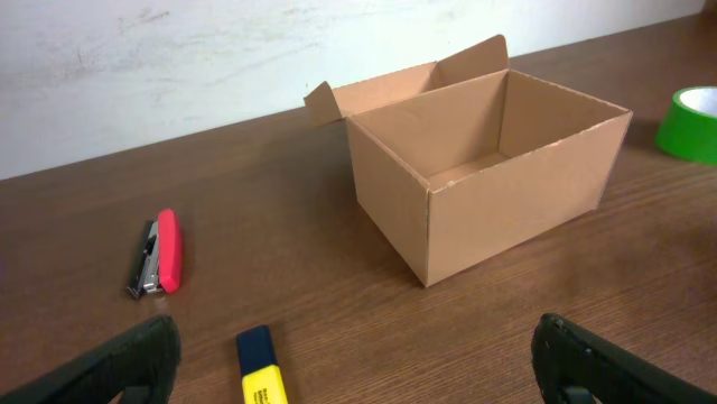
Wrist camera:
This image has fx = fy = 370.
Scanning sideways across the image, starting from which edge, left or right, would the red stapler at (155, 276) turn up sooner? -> left
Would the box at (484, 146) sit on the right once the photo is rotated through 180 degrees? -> no
